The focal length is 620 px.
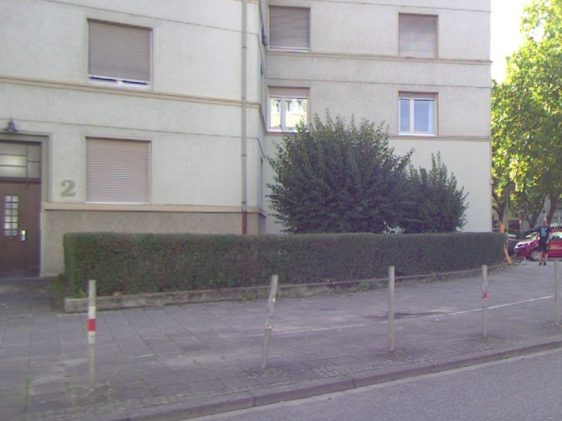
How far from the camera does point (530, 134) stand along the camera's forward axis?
150 ft

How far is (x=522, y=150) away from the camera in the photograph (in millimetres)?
47997

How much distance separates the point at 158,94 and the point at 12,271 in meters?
5.73

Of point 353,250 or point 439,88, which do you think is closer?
point 353,250

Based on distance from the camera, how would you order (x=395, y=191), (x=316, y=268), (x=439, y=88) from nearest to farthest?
(x=316, y=268) < (x=395, y=191) < (x=439, y=88)

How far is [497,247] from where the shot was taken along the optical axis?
19.2 meters

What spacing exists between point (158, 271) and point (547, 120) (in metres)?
35.7

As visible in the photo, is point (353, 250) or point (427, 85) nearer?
point (353, 250)

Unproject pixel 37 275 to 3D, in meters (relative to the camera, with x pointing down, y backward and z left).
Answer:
(1.47, -15.85, 5.57)

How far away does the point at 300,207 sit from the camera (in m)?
15.4

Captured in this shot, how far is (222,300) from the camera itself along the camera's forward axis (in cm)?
1067

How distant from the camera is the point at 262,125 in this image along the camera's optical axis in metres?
23.5

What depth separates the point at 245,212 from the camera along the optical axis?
18755 millimetres

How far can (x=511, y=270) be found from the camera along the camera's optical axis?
15.5 metres

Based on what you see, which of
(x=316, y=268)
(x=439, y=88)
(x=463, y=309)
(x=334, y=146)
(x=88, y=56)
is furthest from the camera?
(x=439, y=88)

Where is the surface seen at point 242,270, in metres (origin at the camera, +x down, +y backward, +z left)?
(1.08, -11.79, 0.67)

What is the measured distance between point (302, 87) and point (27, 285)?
45.1ft

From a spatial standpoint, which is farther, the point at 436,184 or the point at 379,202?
the point at 436,184

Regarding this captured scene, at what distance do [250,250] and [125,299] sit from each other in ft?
7.92

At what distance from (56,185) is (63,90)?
7.68ft

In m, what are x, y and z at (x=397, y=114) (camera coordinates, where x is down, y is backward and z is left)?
(-3.71, -24.39, -4.64)

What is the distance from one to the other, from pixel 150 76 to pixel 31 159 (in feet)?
11.9

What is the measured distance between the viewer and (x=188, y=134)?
18.3 metres
